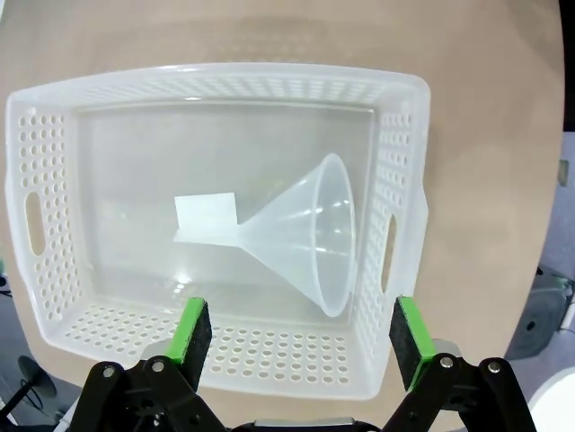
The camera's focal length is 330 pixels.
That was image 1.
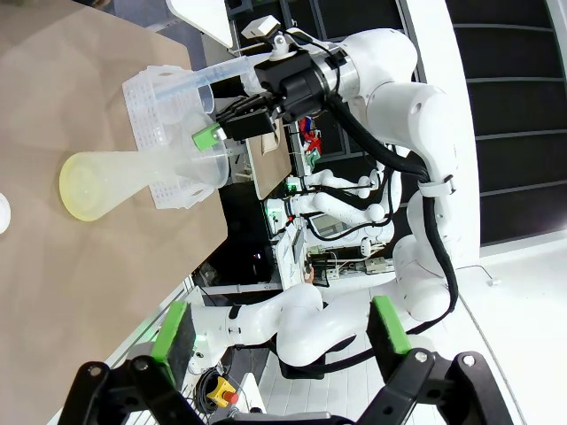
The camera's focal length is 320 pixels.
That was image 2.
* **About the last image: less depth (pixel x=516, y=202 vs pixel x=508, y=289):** pixel x=508, y=289
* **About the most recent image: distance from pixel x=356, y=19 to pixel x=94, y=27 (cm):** 489.4
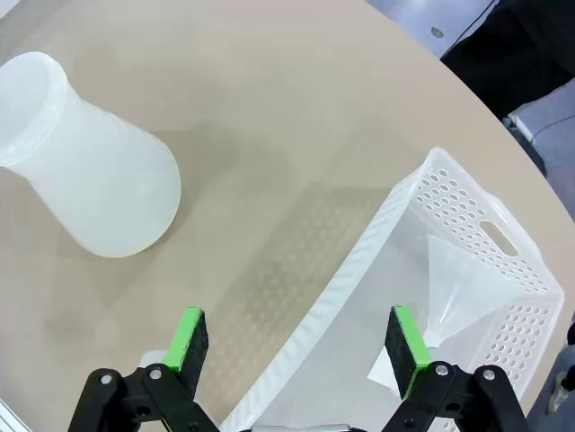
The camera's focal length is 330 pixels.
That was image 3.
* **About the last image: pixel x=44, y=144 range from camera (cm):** 9.4
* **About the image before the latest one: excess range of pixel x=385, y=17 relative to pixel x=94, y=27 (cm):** 366.7
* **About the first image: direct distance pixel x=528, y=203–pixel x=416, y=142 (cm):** 16.6
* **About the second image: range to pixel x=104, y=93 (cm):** 48.3
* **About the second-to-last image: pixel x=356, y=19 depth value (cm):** 421.2
